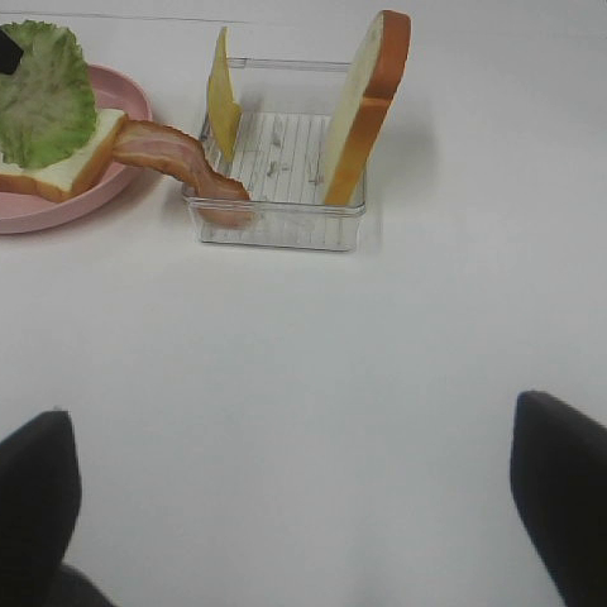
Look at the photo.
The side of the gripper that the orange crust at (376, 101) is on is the right.
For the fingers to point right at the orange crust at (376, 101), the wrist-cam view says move up.
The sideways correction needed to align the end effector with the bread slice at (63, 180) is 0.162 meters left.
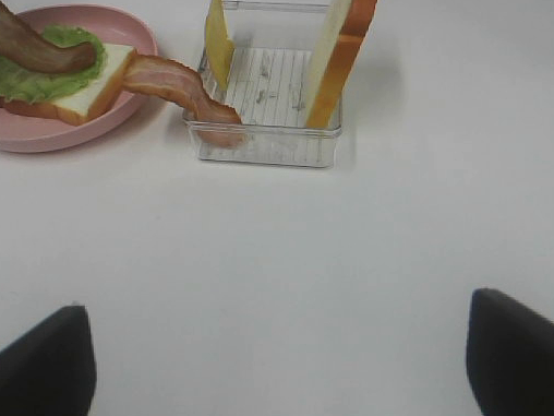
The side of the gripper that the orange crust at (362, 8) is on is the right.
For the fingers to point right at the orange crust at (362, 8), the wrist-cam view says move up.
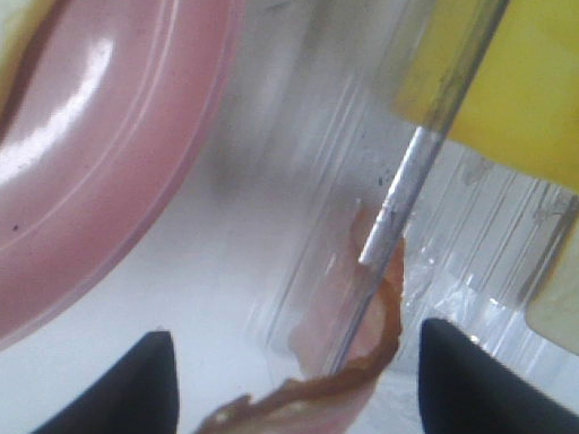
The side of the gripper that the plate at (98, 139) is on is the left.
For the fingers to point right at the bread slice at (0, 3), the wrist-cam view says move up.
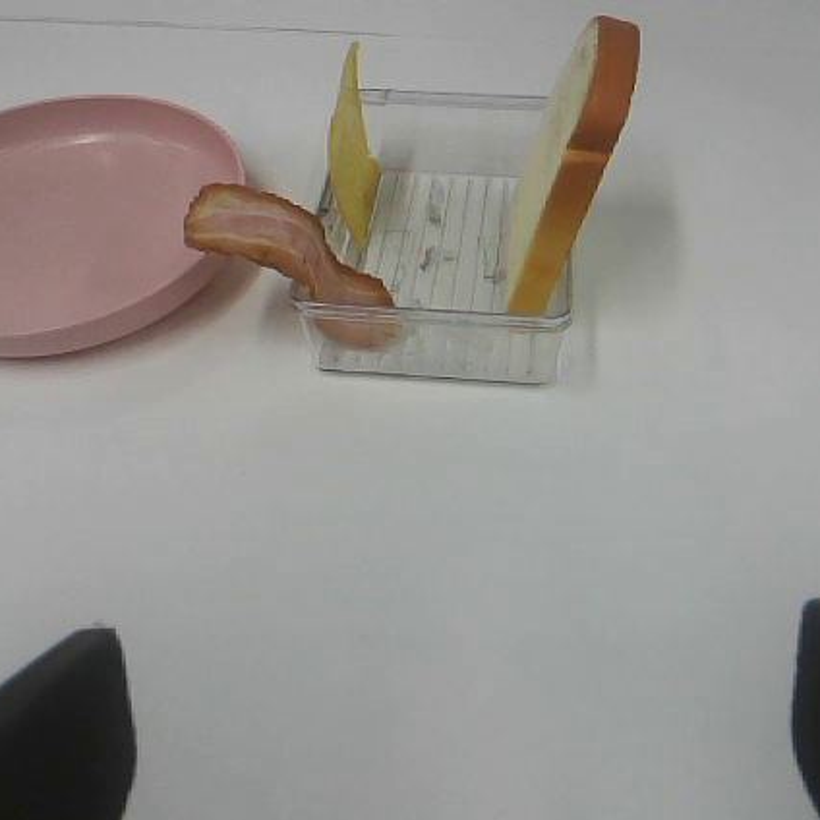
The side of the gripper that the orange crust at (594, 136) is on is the right.
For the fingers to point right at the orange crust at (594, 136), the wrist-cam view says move up.
